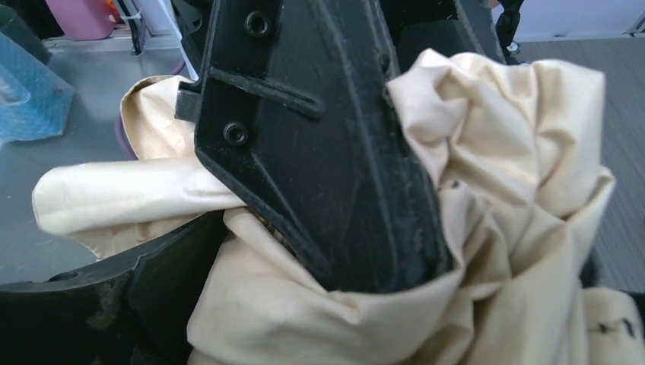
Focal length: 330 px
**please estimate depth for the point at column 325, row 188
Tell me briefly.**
The distance from the camera to the point at column 325, row 188 is 6.1 centimetres.

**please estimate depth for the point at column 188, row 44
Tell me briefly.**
The distance from the camera to the point at column 188, row 44 is 21.3 centimetres.

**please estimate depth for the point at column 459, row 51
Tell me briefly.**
The distance from the camera to the point at column 459, row 51 is 7.8 centimetres.

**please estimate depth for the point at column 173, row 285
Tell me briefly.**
The distance from the camera to the point at column 173, row 285 is 10.1 centimetres.

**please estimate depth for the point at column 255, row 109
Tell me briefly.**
The distance from the camera to the point at column 255, row 109 is 9.3 centimetres.

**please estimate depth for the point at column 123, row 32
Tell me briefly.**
The distance from the camera to the point at column 123, row 32 is 67.8 centimetres.

